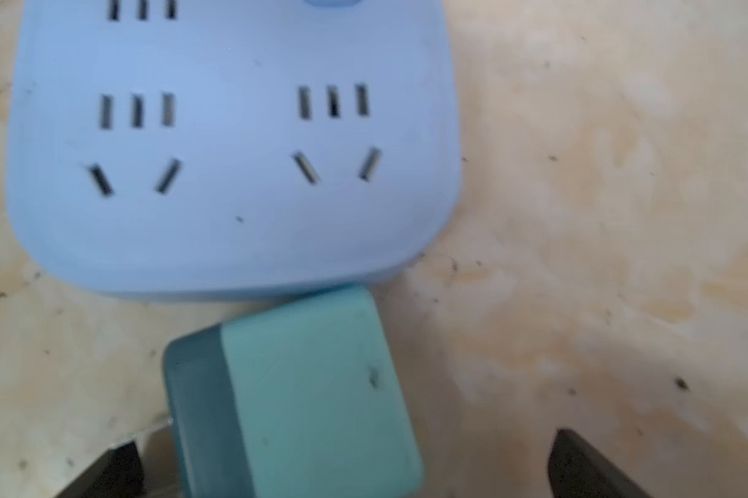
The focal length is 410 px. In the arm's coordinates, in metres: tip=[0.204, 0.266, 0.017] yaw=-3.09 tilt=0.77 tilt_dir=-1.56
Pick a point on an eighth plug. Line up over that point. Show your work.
Eighth plug: at (305, 428)
Where the gripper would land: (340, 465)
Gap right in the image ≈ -0.008 m
Gap up in the image ≈ 0.009 m
Image right, in the arm's axes = (cos(yaw), sin(yaw)) = (cos(-3.09), sin(-3.09)) = (-0.999, -0.052)
Image up, in the arm's axes = (-sin(yaw), cos(yaw)) = (0.052, -0.999)
Move = gap right × image right + gap up × image up = -0.008 × (-0.999, -0.052) + 0.009 × (0.052, -0.999) = (0.008, -0.009) m
Goal = tip + move = (0.204, 0.266) + (0.008, -0.009) = (0.212, 0.257) m
Distance to move = √(0.008² + (-0.009)²) = 0.012 m
Lined up before moving (within 0.02 m)? 0.012 < 0.02, so yes
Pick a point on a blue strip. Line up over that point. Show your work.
Blue strip: at (229, 90)
Where the gripper would land: (340, 465)
Gap right in the image ≈ -0.026 m
Gap up in the image ≈ 0.074 m
Image right, in the arm's axes = (cos(yaw), sin(yaw)) = (cos(-3.09), sin(-3.09)) = (-0.999, -0.052)
Image up, in the arm's axes = (-sin(yaw), cos(yaw)) = (0.052, -0.999)
Move = gap right × image right + gap up × image up = -0.026 × (-0.999, -0.052) + 0.074 × (0.052, -0.999) = (0.030, -0.073) m
Goal = tip + move = (0.204, 0.266) + (0.030, -0.073) = (0.234, 0.193) m
Distance to move = √(0.030² + (-0.073)²) = 0.079 m
Lined up before moving (within 0.02 m)? 0.079 ≥ 0.02, so no
